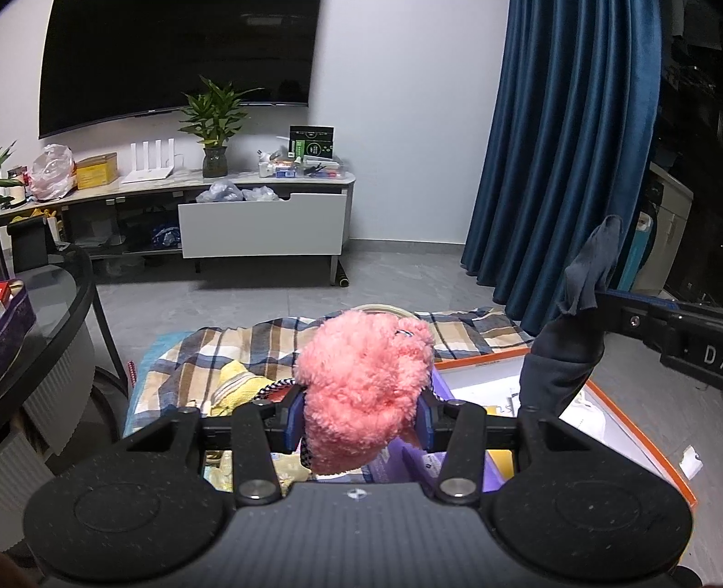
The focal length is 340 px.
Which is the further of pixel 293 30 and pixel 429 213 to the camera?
pixel 429 213

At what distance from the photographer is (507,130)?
4.474 ft

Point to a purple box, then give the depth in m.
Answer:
(406, 464), 0.217 m

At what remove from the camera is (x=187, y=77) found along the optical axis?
1.118 m

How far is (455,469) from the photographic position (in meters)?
0.063

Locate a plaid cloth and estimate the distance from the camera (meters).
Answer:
(233, 349), 0.425 meters

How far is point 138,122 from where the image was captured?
1.188 metres

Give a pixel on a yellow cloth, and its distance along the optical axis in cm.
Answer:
[237,386], 29.6 cm

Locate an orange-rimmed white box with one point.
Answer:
(635, 436)

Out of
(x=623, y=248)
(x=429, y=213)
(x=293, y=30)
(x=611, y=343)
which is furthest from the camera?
(x=429, y=213)

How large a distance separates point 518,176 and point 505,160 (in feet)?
0.452

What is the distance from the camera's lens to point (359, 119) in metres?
1.469

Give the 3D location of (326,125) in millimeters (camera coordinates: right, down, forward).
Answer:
(-163, -802, 1455)

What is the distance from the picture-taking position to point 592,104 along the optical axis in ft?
2.674

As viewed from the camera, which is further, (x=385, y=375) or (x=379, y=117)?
(x=379, y=117)

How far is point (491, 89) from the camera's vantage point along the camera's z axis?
1464 millimetres

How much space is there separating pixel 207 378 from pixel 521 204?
1356 mm

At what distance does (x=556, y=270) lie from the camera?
43.67 inches

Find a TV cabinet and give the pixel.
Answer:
[265, 216]

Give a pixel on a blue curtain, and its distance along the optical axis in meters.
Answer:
[566,148], 0.991 meters

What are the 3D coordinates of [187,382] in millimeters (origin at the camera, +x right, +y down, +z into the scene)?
(-210, 106, 359)

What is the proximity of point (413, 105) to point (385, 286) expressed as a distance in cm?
91.4

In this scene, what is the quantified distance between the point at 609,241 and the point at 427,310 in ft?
4.091
